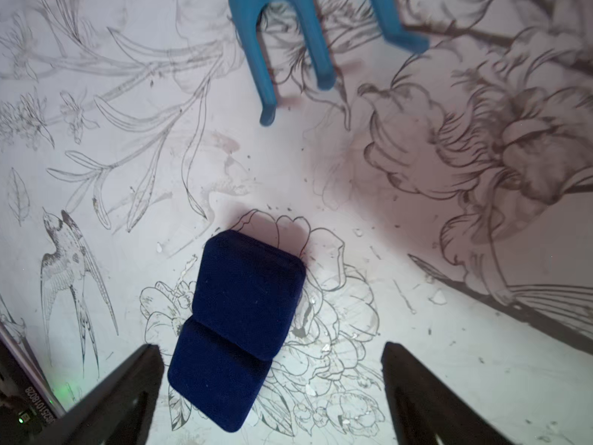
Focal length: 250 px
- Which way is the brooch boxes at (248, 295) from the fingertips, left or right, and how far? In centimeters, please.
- Left: 1.3 centimeters.
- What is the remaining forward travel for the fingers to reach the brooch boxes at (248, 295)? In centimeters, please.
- About 4.0 centimeters.
